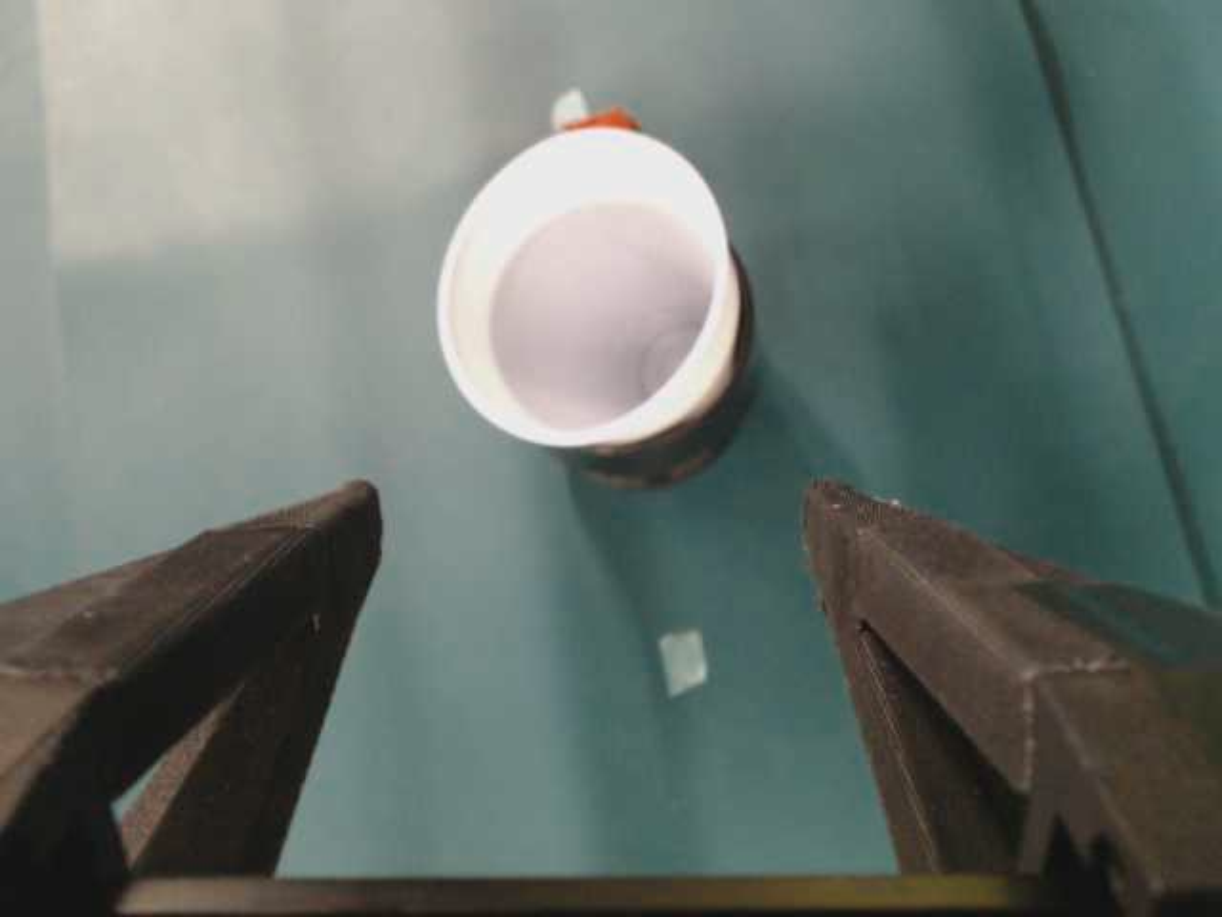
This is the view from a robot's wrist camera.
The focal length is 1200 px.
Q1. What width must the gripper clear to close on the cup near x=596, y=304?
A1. approximately 8.2 centimetres

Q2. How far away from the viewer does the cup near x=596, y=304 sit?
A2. approximately 34.7 centimetres

